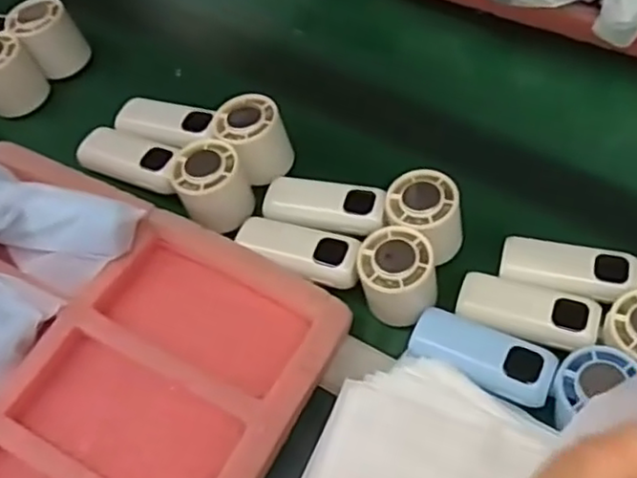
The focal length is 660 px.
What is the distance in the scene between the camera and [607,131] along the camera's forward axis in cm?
68.9

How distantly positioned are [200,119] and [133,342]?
7.84 inches

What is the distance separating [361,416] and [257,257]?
0.503 ft

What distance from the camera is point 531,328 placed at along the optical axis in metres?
0.445

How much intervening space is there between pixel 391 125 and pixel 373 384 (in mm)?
375

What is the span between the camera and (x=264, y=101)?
53.9 cm

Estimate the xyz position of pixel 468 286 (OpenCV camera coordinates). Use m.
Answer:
(0.110, 0.034, 0.474)

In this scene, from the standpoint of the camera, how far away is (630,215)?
0.651 m

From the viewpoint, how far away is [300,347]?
1.466 feet

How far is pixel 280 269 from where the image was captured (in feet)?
1.601

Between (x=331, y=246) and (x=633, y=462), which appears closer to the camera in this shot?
(x=633, y=462)

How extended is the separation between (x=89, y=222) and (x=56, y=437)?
143 millimetres

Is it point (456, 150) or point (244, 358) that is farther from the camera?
point (456, 150)

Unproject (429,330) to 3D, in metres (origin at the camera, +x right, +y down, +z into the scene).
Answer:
(0.079, 0.064, 0.459)

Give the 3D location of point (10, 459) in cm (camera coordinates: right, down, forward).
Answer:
(-18.9, 13.6, 43.1)

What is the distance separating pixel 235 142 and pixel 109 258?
0.126 metres

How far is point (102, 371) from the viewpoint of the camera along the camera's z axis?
1.507 feet

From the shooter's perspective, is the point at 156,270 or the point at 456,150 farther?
the point at 456,150

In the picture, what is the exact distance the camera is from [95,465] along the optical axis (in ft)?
1.412

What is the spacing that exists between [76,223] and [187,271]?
0.083 m

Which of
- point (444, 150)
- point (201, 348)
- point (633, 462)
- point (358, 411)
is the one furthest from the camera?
point (444, 150)

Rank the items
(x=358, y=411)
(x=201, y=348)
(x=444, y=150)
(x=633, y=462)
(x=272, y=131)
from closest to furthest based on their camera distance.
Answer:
(x=633, y=462) < (x=358, y=411) < (x=201, y=348) < (x=272, y=131) < (x=444, y=150)

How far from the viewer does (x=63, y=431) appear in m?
0.447
